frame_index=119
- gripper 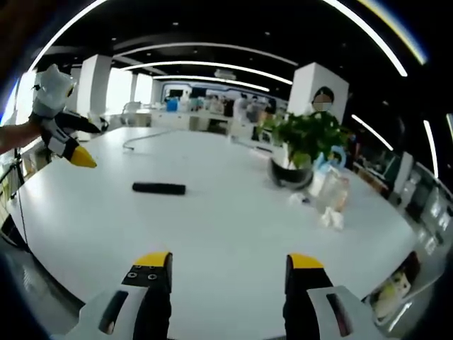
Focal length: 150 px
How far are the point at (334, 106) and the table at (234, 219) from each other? approximately 346.8 centimetres
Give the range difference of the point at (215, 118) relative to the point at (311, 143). approximately 245.2 centimetres
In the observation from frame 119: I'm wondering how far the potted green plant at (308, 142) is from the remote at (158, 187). approximately 50.1 centimetres
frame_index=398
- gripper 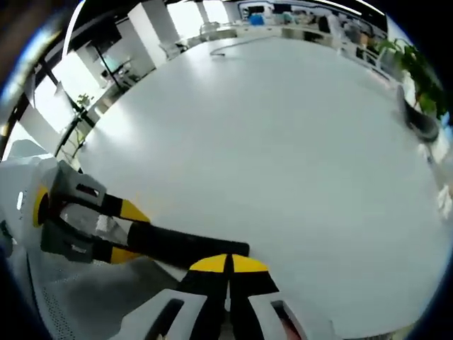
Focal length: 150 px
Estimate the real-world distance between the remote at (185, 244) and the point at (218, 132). approximately 16.2 centimetres
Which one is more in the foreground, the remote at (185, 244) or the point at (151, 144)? the remote at (185, 244)
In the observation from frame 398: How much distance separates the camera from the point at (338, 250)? approximately 11.1 centimetres
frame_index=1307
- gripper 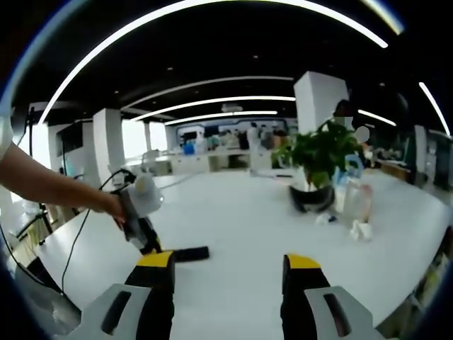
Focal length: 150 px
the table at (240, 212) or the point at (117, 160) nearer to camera the table at (240, 212)
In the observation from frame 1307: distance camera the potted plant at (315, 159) approximately 45.7 centimetres
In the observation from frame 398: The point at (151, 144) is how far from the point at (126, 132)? approximately 14.2 centimetres
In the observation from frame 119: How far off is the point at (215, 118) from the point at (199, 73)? approximately 381.0 centimetres
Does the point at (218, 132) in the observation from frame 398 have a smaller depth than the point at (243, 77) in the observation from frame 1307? yes
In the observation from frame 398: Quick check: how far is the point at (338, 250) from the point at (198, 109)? approximately 31.0 centimetres
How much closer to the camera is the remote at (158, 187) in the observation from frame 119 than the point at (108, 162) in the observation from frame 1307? 291.4 centimetres
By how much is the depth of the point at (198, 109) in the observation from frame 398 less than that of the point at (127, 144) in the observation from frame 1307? 418.2 centimetres
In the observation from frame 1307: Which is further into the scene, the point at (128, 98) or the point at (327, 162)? the point at (128, 98)
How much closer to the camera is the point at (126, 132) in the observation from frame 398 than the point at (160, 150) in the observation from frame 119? 33.3 centimetres
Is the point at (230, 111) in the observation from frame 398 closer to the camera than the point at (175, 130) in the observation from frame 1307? yes
